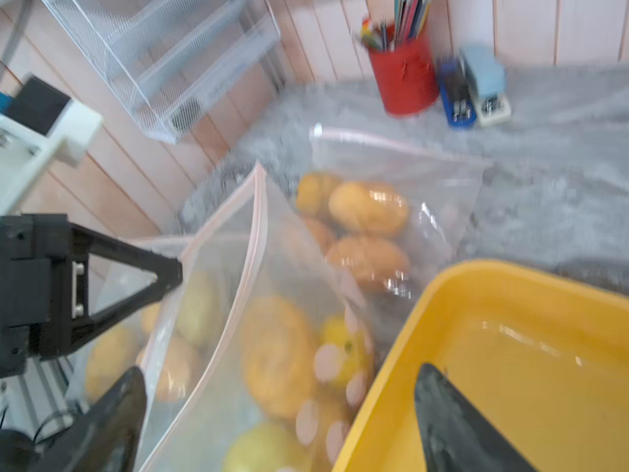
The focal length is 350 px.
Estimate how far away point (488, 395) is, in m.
0.290
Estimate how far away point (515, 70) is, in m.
0.546
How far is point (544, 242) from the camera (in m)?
0.355
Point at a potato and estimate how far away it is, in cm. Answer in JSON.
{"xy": [370, 208], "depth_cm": 39.3}
